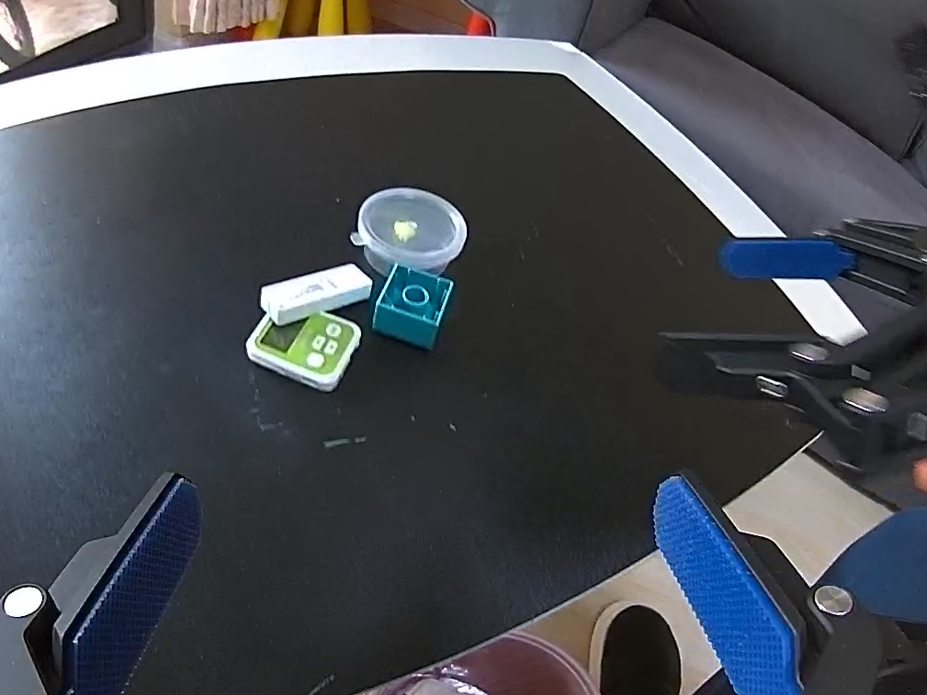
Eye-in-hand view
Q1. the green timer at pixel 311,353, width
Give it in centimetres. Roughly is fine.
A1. The green timer at pixel 311,353: about 5 centimetres.

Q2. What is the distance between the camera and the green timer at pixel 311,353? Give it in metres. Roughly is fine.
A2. Maybe 0.26 metres.

